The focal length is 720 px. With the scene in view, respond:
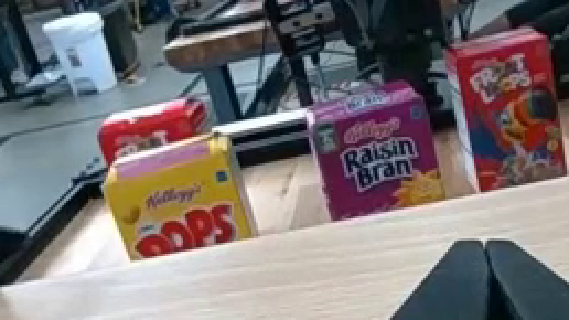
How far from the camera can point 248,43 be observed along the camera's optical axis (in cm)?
184.7

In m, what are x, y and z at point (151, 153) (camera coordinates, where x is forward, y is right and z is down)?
(0.449, -0.076, -0.004)

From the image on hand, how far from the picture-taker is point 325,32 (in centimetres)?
60.1

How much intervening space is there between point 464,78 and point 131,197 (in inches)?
9.80

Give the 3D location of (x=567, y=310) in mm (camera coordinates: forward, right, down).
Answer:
(76, 32, 17)

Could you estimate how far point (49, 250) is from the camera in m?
0.71

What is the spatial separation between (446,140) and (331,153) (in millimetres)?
290

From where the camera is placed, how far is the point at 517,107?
528mm

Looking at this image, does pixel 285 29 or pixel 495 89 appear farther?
pixel 285 29

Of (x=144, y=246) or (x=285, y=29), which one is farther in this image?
(x=285, y=29)

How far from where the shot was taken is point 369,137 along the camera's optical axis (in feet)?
1.46

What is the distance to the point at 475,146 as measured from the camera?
0.54 m

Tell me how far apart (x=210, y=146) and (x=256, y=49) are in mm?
1441

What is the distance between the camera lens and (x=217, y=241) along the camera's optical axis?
465 millimetres

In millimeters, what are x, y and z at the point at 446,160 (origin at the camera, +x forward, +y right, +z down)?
(658, 153, 0)

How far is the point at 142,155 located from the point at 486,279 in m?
0.38

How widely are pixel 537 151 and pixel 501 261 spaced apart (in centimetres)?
47.7

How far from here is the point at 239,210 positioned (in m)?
0.45

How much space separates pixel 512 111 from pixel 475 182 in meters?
0.07

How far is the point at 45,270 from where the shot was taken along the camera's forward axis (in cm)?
67.0
